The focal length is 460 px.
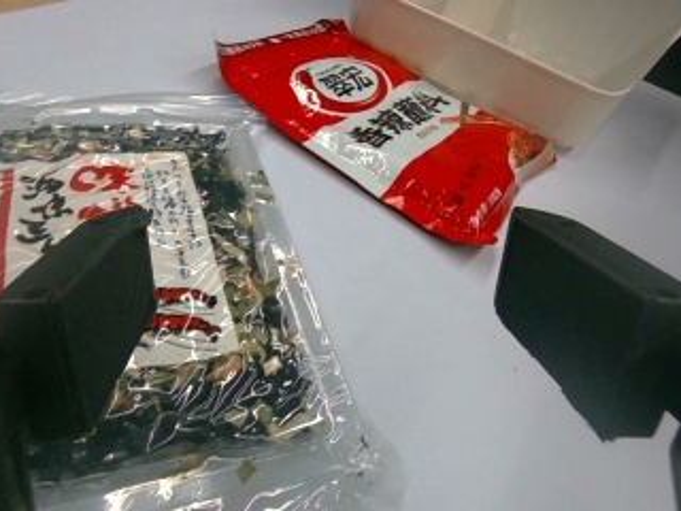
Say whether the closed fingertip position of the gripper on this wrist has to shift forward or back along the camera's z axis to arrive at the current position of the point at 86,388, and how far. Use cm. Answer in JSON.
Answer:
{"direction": "back", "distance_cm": 3.8}

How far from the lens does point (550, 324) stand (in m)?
0.091

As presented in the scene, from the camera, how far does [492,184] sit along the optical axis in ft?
0.910

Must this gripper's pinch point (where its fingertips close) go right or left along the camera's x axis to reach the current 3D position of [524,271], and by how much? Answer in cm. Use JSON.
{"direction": "right", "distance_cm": 4.2}

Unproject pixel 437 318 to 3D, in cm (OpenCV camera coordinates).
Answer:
(4.6, 3.0, 22.6)

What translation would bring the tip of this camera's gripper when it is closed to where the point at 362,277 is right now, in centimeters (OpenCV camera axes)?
(1.6, 1.6, 12.3)

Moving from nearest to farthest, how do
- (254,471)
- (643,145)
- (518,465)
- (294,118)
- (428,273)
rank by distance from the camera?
(254,471), (518,465), (428,273), (294,118), (643,145)

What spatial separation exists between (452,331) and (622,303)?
149mm

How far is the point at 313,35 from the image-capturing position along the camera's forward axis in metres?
0.375

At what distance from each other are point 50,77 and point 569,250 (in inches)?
12.26

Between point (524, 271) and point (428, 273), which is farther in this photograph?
point (428, 273)

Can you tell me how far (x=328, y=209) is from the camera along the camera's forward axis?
257 mm

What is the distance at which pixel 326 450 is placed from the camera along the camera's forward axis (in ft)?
0.544

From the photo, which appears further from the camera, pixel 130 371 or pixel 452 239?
pixel 452 239

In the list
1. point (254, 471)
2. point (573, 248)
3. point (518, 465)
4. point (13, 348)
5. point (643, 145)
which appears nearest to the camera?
point (13, 348)

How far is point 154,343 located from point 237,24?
313 millimetres

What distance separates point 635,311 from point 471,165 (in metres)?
0.221

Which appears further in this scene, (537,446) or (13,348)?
(537,446)

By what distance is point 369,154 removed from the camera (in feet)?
0.915

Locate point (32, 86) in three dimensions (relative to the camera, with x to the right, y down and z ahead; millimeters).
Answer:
(-188, -104, 264)

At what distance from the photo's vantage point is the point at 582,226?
9.5 centimetres

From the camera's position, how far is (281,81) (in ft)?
1.024

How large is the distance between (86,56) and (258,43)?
0.396 feet

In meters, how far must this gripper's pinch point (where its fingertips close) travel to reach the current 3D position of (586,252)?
0.054

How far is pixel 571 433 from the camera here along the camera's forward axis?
203 millimetres

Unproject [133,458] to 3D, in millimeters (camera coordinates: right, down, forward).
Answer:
(-66, 65, 140)
